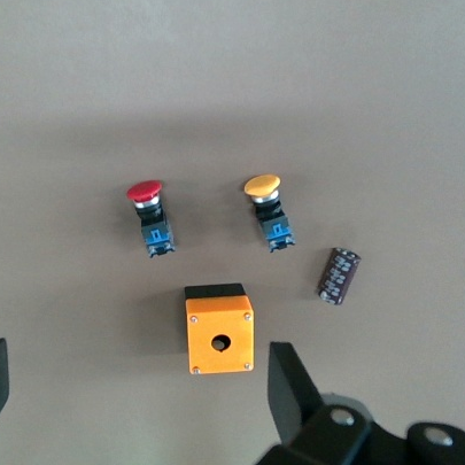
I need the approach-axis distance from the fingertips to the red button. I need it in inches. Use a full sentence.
The remaining forward travel before the fingers are even with the red button is 12.5 inches.
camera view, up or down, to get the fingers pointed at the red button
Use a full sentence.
Per the wrist feed, pointing the jaws at the red button needs a move up.
